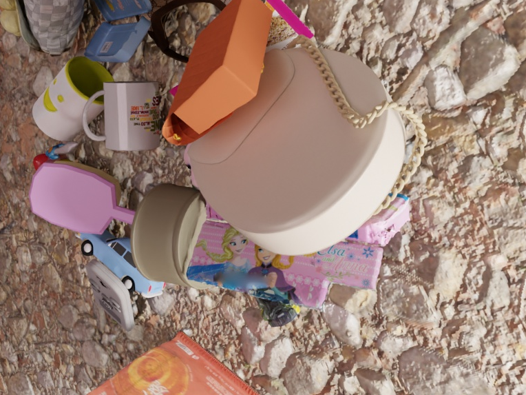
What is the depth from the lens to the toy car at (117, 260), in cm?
92.2
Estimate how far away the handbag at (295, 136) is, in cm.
65.5
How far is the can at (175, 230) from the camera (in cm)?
80.0
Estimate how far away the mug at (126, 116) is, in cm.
86.1
